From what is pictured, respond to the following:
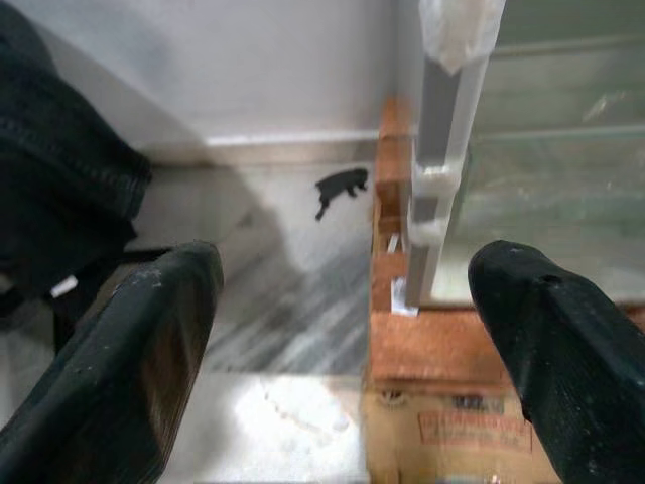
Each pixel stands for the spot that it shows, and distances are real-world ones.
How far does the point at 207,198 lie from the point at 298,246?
0.868ft

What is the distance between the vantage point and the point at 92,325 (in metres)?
0.064

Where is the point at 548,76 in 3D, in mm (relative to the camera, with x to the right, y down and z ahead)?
(248, -186, 449)

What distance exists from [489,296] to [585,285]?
0.024m

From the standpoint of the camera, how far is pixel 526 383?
3.09 inches

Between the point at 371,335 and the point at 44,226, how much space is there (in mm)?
428

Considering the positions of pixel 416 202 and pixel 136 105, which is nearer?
pixel 416 202

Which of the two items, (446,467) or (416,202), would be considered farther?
(446,467)

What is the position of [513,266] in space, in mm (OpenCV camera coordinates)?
(39, 4, 83)

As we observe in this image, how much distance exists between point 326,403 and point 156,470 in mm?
716

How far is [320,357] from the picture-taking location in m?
0.777

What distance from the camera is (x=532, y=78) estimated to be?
1.482ft

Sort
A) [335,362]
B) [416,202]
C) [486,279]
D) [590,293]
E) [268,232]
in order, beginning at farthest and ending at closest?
[268,232] → [335,362] → [416,202] → [486,279] → [590,293]

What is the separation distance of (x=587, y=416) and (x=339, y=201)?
85.1 centimetres

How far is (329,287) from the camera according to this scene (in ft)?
2.728

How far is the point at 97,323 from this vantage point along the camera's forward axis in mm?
64

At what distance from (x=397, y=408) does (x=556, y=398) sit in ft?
2.275

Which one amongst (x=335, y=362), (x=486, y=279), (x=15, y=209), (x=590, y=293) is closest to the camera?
(x=590, y=293)

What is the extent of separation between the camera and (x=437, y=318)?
22.75 inches

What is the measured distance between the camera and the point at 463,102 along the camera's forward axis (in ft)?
0.759

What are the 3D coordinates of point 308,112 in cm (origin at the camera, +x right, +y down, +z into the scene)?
(-3.1, -27.2, 84.4)

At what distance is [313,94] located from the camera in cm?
80.6

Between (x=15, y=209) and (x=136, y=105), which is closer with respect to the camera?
(x=15, y=209)
